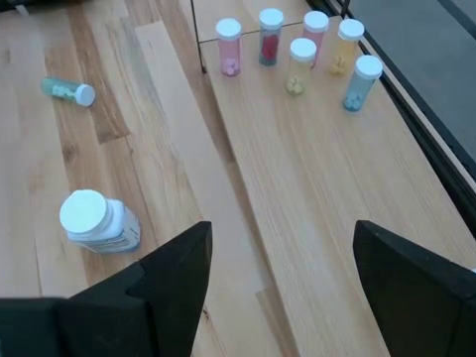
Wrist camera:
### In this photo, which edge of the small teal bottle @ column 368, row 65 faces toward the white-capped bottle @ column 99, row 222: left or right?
left

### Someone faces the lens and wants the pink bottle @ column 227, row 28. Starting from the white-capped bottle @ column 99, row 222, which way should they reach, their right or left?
left

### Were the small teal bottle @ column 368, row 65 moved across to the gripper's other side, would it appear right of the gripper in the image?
no

